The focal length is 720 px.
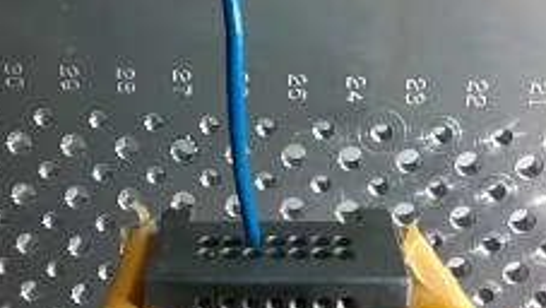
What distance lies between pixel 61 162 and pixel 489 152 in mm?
152

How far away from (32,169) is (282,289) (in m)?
0.180

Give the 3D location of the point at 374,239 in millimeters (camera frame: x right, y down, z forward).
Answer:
(17, 14, 121)

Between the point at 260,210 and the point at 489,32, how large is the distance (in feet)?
0.327

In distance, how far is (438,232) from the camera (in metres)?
0.260

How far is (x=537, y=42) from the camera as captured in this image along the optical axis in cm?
23.7

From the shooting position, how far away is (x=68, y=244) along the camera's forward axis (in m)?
0.274

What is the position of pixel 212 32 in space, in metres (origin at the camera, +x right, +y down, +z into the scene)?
(-0.020, -0.041, 0.245)

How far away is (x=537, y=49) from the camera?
0.780 feet

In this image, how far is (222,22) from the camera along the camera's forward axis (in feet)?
0.798

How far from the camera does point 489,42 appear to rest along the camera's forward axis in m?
0.238

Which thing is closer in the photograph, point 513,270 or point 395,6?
point 395,6

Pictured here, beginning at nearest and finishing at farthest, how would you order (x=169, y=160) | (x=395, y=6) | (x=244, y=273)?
(x=244, y=273) → (x=395, y=6) → (x=169, y=160)

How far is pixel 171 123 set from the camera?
10.08 inches

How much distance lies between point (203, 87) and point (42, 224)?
8.3cm

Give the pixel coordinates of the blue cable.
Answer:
[234, 25]

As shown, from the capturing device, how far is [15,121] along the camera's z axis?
26.1cm

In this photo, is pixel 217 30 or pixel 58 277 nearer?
pixel 217 30
